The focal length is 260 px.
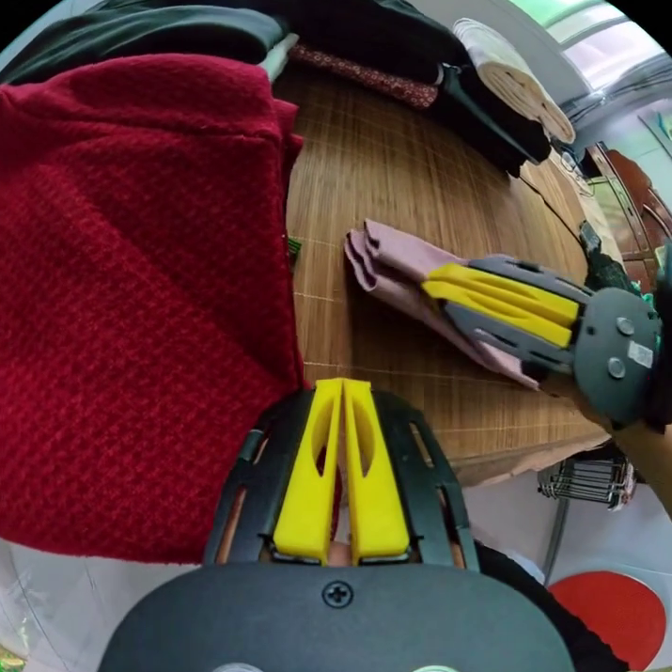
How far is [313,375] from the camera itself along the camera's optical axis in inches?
12.60

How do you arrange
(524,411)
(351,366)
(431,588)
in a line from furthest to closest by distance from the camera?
(524,411)
(351,366)
(431,588)

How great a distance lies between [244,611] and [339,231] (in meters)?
0.42

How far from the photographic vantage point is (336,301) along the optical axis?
0.36 metres

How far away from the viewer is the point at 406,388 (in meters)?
0.36

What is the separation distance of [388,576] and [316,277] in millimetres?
344

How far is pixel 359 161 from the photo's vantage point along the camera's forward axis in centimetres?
45.6

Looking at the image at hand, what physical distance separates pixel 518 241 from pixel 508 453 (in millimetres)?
561

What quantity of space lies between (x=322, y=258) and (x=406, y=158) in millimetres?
362

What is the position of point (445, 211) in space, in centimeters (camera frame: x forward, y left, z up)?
(51.0, -22.6, 26.9)

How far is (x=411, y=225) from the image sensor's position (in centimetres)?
45.6

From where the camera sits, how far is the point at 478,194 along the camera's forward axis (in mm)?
595

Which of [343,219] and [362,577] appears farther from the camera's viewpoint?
[343,219]

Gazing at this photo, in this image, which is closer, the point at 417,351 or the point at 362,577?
the point at 362,577

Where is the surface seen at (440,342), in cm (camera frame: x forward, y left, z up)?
(40.7, -16.6, -0.6)

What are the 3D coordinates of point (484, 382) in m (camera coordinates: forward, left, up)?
(0.429, -0.268, -0.075)

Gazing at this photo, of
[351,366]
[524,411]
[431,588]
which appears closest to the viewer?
[431,588]

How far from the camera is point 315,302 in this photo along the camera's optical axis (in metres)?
0.35

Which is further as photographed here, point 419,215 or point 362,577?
point 419,215

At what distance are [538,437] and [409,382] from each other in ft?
1.34

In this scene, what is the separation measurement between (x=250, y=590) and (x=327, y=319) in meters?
0.32

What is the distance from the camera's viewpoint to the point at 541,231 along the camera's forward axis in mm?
730

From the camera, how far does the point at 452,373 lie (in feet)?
1.32
